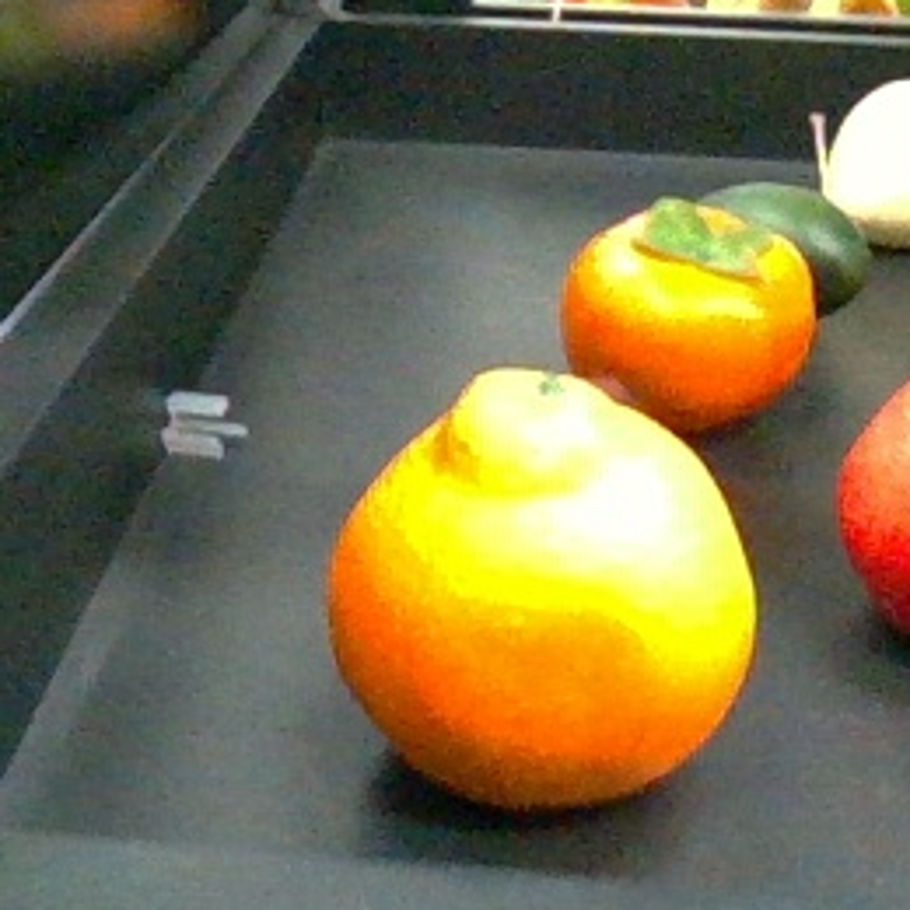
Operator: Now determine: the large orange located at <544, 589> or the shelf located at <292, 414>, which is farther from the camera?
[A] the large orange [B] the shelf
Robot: [B]
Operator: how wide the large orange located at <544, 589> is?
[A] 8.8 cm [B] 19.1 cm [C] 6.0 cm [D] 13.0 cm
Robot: [A]
